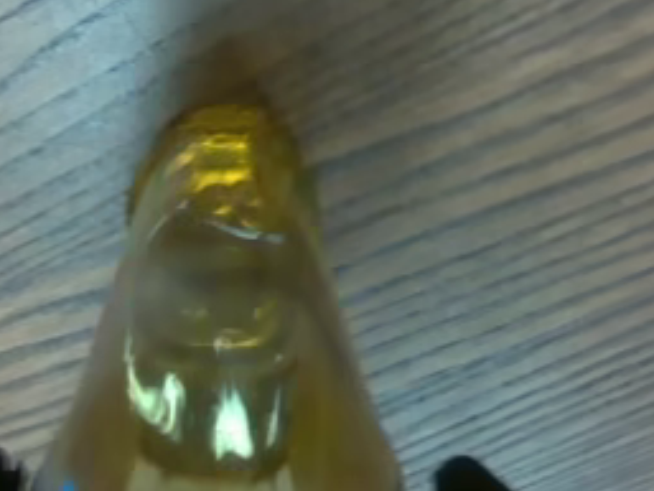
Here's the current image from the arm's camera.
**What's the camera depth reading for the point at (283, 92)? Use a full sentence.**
Measured from the camera, the point at (283, 92) is 7.7 in away.

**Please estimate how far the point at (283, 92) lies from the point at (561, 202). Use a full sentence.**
Going straight from the point at (283, 92) to the point at (561, 202) covers 3.0 in.

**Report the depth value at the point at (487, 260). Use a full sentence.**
The distance between the lens and the point at (487, 260) is 8.6 in.

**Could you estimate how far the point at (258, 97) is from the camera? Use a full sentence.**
The distance from the camera to the point at (258, 97) is 7.7 in.

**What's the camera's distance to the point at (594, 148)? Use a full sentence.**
The picture puts the point at (594, 148) at a depth of 8.2 in.

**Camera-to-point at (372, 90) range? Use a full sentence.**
The camera sees the point at (372, 90) at a depth of 7.8 in.

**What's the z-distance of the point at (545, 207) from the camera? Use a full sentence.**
The point at (545, 207) lies at roughly 8.4 in from the camera.

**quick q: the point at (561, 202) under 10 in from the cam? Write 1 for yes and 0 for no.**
1

